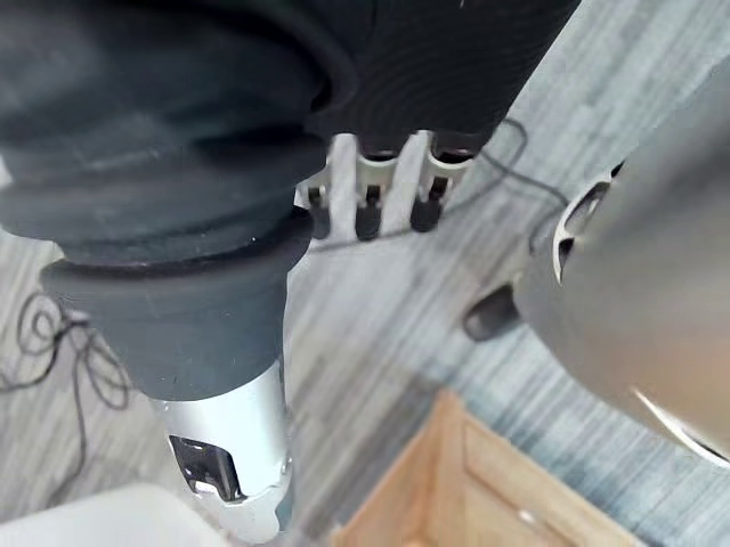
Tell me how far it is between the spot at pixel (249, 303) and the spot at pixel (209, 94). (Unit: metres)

Roughly 0.034 meters.

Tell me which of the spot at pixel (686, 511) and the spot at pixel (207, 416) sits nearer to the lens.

The spot at pixel (207, 416).

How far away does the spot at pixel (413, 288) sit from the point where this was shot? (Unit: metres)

Roughly 0.606 meters.

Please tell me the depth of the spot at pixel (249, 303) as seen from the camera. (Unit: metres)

Roughly 0.063 meters.

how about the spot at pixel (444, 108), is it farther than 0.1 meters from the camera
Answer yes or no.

No.

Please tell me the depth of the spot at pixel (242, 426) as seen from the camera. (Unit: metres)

Roughly 0.092 meters.

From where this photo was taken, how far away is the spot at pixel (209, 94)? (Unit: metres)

Roughly 0.040 meters.

